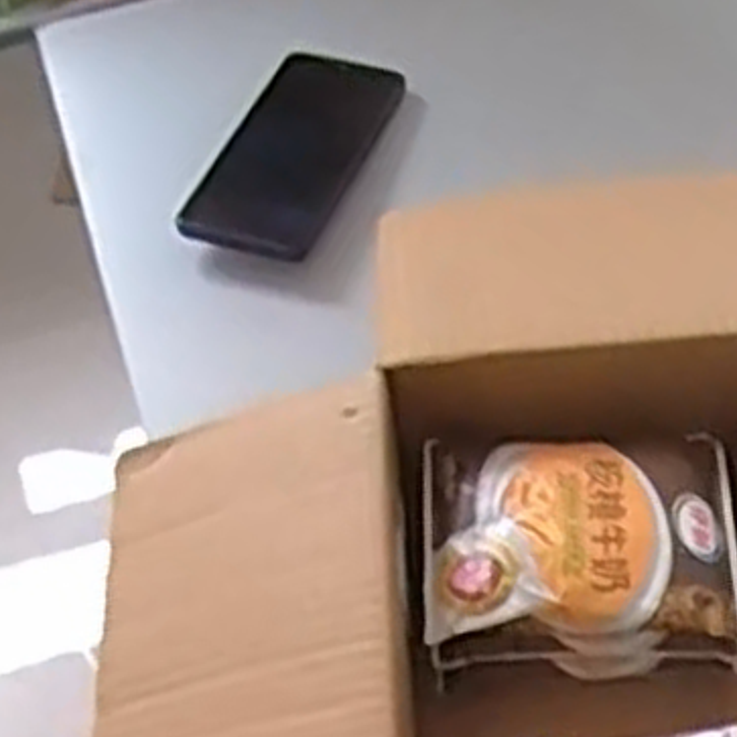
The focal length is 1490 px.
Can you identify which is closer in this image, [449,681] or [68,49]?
[449,681]

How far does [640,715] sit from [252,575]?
0.612 feet

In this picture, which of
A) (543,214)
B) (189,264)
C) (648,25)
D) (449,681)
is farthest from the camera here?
(648,25)

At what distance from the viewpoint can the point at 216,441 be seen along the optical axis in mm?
654

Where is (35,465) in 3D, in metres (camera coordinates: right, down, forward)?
(-0.626, 0.185, 2.844)

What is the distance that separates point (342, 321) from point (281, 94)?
144 millimetres

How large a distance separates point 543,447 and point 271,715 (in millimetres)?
175

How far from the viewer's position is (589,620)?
604mm

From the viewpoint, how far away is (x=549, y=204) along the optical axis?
2.357 ft

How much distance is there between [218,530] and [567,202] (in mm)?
237

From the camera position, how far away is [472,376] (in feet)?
2.128

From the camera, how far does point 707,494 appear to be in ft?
2.091

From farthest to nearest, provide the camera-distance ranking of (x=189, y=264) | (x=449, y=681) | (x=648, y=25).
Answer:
(x=648, y=25)
(x=189, y=264)
(x=449, y=681)

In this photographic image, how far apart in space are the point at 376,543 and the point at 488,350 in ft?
0.356

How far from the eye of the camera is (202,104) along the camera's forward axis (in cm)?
86.5

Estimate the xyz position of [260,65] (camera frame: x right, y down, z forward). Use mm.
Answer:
(-62, -174, 889)

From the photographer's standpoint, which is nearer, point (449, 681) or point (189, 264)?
point (449, 681)

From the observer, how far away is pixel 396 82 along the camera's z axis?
885mm

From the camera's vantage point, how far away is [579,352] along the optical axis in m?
0.640

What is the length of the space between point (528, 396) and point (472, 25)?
1.050 ft

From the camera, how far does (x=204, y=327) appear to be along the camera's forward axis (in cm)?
81.6

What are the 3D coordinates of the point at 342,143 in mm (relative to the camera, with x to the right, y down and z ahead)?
(-14, -126, 858)

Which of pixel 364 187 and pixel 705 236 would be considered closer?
pixel 705 236
